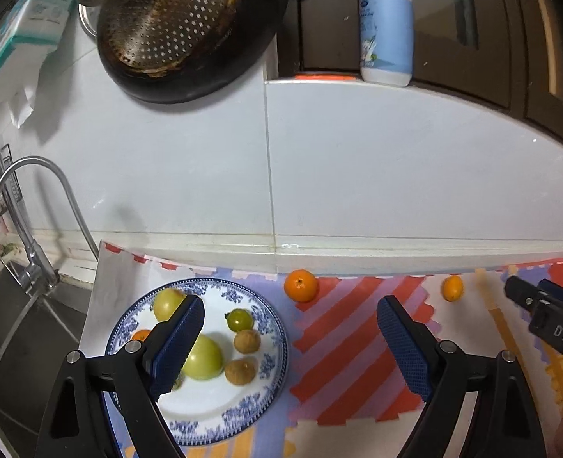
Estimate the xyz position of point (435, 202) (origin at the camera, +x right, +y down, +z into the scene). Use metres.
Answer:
(0.194, -0.034, 0.257)

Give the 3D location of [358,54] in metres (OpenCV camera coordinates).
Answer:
(0.093, -0.218, 0.229)

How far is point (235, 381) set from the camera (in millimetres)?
190

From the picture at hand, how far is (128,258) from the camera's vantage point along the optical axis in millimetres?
286

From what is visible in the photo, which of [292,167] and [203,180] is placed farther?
[203,180]

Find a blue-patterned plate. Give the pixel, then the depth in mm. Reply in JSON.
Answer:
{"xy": [254, 408], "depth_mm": 170}

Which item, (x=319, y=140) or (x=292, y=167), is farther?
(x=292, y=167)

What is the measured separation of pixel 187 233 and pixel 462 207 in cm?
38.6

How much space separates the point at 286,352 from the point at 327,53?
34.8cm

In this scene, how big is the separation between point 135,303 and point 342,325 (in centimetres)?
27.0

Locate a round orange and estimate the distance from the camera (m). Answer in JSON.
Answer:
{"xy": [301, 286], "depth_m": 0.275}

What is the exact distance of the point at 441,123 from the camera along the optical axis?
203 millimetres

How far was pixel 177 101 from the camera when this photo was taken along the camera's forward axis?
0.711 feet

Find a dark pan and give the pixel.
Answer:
(183, 34)

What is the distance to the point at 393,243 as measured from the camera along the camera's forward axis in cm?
29.6

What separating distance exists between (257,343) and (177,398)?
4.27 inches

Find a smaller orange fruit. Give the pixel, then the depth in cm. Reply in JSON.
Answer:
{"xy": [452, 288], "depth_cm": 25.3}

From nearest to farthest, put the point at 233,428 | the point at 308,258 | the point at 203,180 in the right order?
1. the point at 233,428
2. the point at 203,180
3. the point at 308,258

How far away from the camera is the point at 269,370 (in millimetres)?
206

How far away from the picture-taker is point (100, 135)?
0.250m

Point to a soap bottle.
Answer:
(386, 30)

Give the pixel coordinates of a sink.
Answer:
[12,338]

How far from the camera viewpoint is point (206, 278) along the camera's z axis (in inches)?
12.40
